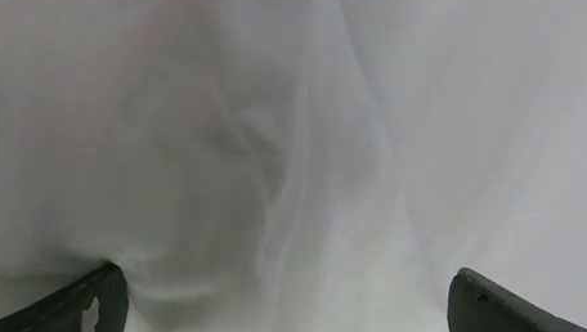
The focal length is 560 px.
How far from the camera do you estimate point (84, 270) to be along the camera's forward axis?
0.14m

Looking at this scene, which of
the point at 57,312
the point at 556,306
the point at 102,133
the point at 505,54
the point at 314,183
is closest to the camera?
the point at 57,312

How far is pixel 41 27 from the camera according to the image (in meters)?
0.12

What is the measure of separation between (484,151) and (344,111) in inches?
2.64

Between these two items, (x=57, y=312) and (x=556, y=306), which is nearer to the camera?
(x=57, y=312)

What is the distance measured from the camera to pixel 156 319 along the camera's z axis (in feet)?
0.51

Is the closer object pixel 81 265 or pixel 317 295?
pixel 81 265

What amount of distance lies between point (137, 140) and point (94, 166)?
0.039 ft

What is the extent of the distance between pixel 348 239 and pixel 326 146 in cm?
3.7

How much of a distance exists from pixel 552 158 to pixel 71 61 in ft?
0.61

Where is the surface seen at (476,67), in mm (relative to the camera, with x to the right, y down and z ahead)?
(59, -32, 185)

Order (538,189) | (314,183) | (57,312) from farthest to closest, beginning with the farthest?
(538,189) > (314,183) > (57,312)

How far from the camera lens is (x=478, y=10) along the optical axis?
0.577 feet

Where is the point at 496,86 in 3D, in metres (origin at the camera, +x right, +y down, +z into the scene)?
(0.069, -0.027, 0.192)

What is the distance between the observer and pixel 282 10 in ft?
0.47

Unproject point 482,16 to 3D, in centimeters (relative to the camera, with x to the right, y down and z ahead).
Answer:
(5.8, -4.6, 17.7)

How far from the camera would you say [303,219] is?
170 millimetres

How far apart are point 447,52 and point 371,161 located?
0.04 metres

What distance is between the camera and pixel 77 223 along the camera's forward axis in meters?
0.14

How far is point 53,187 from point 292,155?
62 mm

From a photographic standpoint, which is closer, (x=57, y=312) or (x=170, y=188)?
(x=57, y=312)

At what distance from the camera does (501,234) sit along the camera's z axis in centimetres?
22.9

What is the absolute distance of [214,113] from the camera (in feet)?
0.46
